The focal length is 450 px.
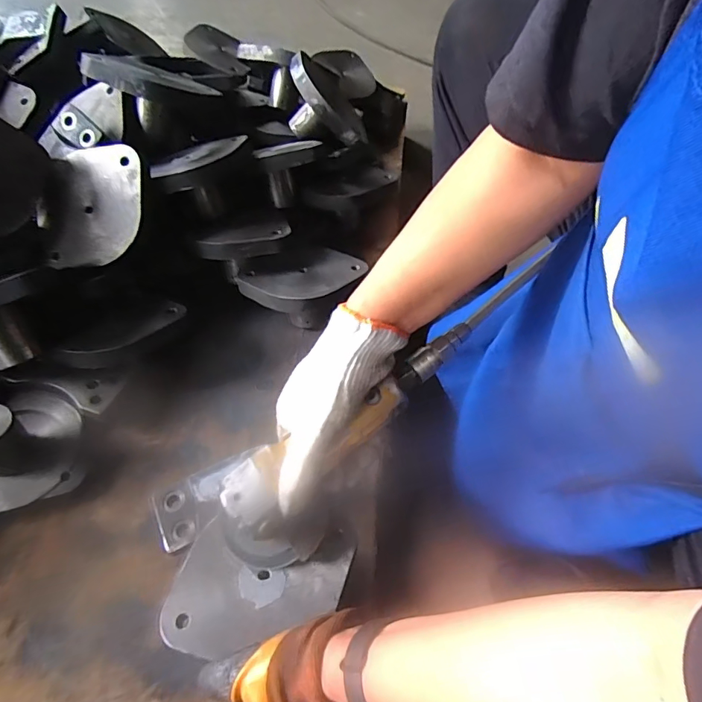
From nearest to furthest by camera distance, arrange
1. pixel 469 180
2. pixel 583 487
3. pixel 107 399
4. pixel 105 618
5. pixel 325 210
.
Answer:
1. pixel 469 180
2. pixel 583 487
3. pixel 105 618
4. pixel 107 399
5. pixel 325 210

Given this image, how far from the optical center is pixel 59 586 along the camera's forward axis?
438 mm

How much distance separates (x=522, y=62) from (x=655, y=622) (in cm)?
29.2

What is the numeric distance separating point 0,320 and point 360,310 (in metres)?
0.39

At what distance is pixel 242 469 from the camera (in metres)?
0.35

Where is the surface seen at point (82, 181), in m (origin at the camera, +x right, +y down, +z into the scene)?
(-0.323, -0.204, 0.542)

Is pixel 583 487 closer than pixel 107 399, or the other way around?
pixel 583 487

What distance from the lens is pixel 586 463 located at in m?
0.38

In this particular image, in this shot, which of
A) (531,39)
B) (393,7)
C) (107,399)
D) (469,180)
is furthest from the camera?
(393,7)

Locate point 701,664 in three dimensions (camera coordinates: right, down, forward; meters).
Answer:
(0.126, 0.113, 0.162)

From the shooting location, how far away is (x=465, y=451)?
1.711ft

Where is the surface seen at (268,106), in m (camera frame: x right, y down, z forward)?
(-0.146, -0.435, 0.801)

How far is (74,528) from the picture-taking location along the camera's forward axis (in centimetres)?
47.2

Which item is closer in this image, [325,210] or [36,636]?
[36,636]

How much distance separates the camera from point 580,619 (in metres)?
0.22

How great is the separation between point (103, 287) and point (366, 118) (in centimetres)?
61.5

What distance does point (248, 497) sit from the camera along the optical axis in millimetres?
338

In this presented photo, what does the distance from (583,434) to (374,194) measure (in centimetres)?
47.3

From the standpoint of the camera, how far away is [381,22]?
1411 mm

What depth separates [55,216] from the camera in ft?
1.80

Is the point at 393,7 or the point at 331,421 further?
the point at 393,7

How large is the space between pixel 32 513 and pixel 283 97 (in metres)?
0.71

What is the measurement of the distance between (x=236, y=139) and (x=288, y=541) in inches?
20.54
